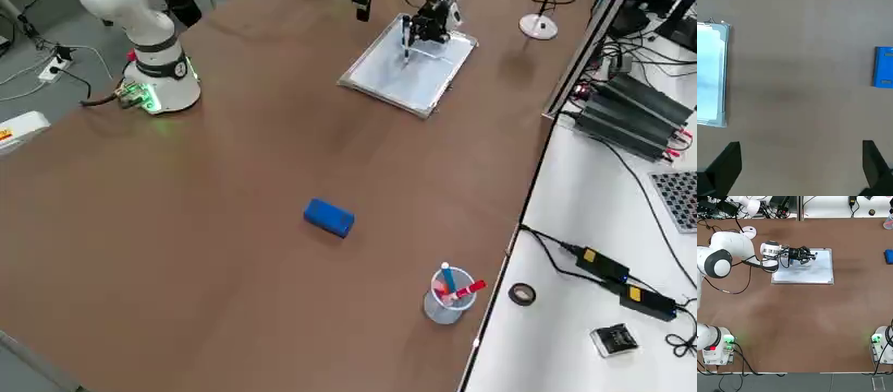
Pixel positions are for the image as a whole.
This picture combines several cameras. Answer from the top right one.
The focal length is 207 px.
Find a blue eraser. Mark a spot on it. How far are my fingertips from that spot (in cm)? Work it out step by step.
Where the fingertips would meet: at (803, 141), depth ≈ 15.6 cm
Blue eraser: at (886, 66), depth ≈ 53.8 cm
Forward = object depth - fingertip depth = 53.8 - 15.6 = 38.2 cm
Right of the fingertips ≈ 19.6 cm
Down from the fingertips ≈ -6.2 cm
Total distance = √(forward² + right² + down²) = √(38.2² + 19.6² + (-6.2)²) = 43.4 cm
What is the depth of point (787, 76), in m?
0.585
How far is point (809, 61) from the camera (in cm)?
57.6
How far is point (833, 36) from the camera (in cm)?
56.5
